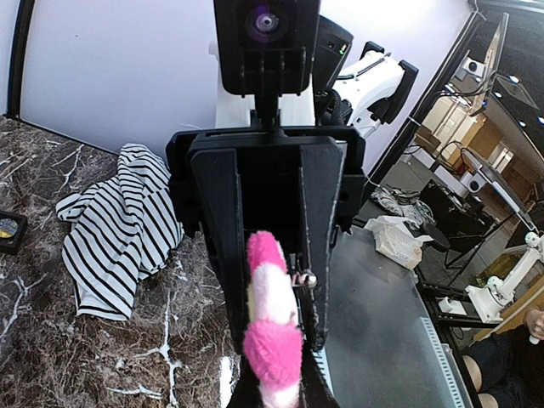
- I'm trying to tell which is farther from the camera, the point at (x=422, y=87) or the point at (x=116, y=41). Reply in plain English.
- It would be the point at (x=422, y=87).
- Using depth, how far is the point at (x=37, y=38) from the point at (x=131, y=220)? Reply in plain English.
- Looks like 552 millimeters.
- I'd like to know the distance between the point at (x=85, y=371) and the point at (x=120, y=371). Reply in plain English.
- roughly 46 millimeters
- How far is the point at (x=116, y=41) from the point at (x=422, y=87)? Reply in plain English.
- Around 730 millimeters.
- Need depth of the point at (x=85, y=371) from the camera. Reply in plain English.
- The camera is 267 millimeters from the point at (x=85, y=371).
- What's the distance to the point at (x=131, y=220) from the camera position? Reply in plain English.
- Roughly 438 millimeters from the viewpoint.
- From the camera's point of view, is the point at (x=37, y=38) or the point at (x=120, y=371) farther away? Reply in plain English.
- Farther: the point at (x=37, y=38)
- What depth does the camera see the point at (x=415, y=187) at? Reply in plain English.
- Roughly 3987 millimeters.
